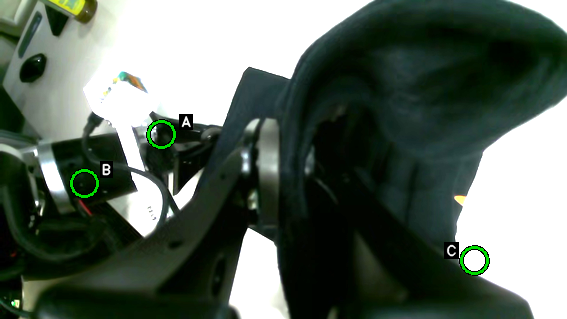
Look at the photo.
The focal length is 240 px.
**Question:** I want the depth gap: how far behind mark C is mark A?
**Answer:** 0.069m

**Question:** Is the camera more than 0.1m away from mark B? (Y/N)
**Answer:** Y

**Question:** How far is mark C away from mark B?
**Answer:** 0.370m

